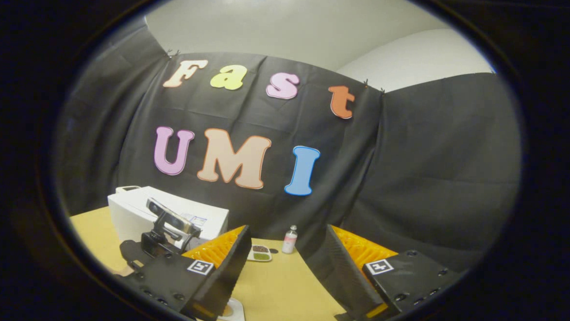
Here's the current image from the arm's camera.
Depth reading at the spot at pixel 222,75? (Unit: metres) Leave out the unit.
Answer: 0.815
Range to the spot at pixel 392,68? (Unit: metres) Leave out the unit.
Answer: 1.035
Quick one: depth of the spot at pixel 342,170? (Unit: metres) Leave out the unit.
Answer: 0.884
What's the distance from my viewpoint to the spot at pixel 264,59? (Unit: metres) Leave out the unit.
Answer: 0.874
